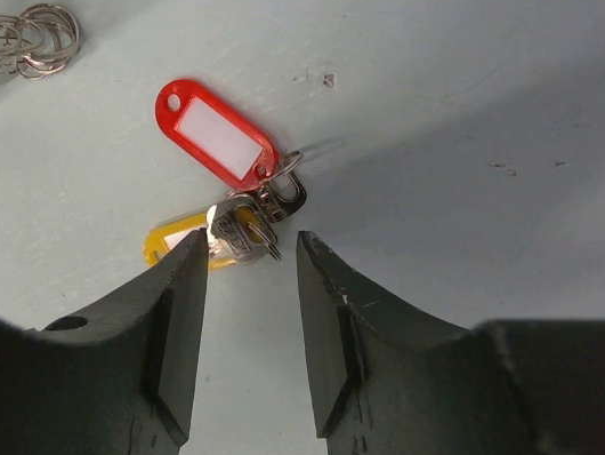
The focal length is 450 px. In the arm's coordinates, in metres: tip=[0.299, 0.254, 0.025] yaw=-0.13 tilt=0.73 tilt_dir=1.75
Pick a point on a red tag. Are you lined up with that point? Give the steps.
Red tag: at (217, 136)
Going straight down, the gripper lands at: (256, 232)
Offset right in the image ≈ -0.013 m
Offset up in the image ≈ 0.034 m
Image right, in the arm's axes = (cos(yaw), sin(yaw)) = (cos(-0.13), sin(-0.13)) = (0.992, -0.130)
Image up, in the arm's axes = (-sin(yaw), cos(yaw)) = (0.130, 0.992)
Move = offset right × image right + offset up × image up = -0.013 × (0.992, -0.130) + 0.034 × (0.130, 0.992) = (-0.008, 0.035) m
Goal = tip + move = (0.299, 0.254) + (-0.008, 0.035) = (0.291, 0.289) m
Distance to move = √((-0.008)² + 0.035²) = 0.036 m
Lined up (within 0.02 m)? 0.036 ≥ 0.02, so no
